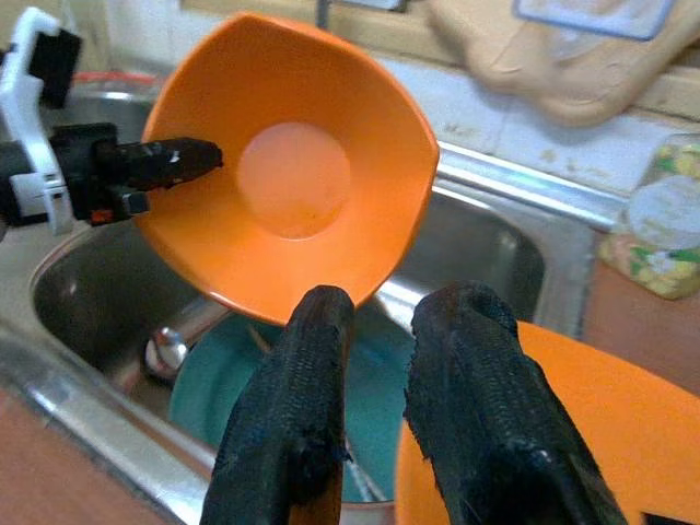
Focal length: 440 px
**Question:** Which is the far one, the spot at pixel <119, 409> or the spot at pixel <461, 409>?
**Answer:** The spot at pixel <119, 409>

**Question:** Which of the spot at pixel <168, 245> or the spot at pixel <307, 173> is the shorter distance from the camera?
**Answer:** The spot at pixel <168, 245>

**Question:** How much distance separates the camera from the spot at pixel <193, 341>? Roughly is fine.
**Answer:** 45 centimetres

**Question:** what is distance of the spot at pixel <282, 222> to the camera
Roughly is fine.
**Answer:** 36 centimetres

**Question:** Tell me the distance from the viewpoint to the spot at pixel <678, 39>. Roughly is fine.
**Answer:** 39 centimetres

